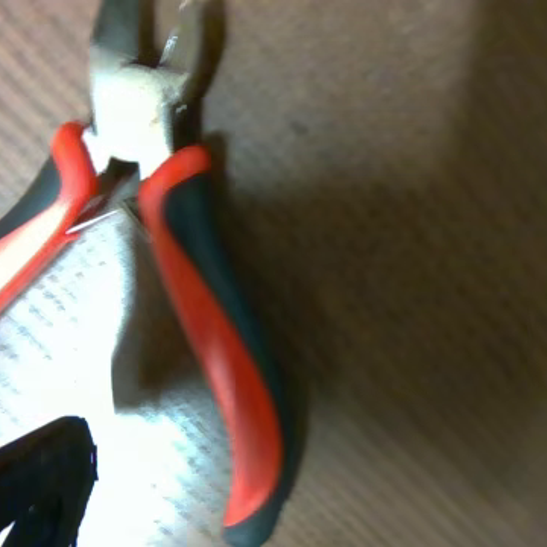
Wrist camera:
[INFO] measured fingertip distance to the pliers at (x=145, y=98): 7 cm.
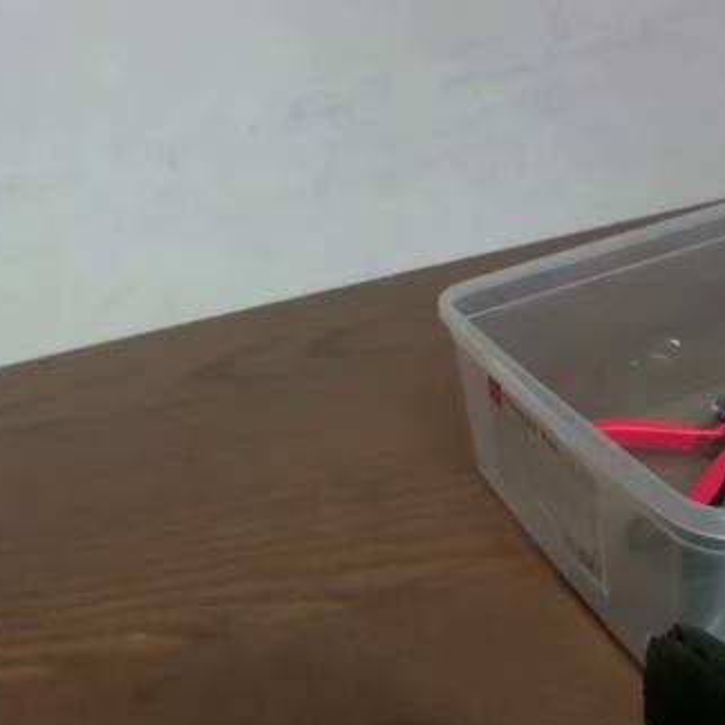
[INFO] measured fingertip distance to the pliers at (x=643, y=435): 31 cm.
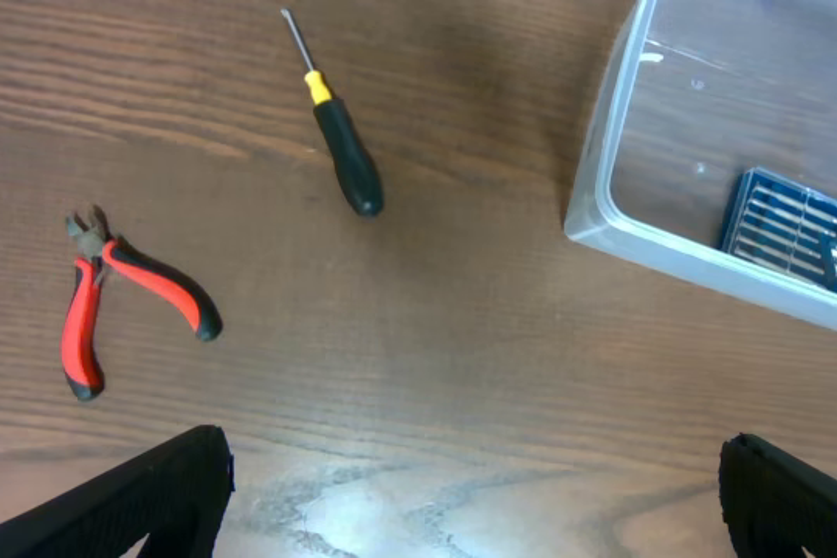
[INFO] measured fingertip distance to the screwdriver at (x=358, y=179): 25 cm.
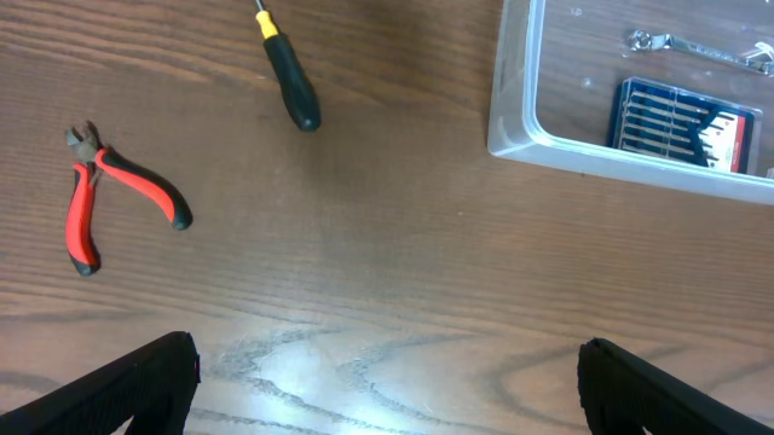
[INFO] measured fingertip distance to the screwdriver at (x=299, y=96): 25 cm.
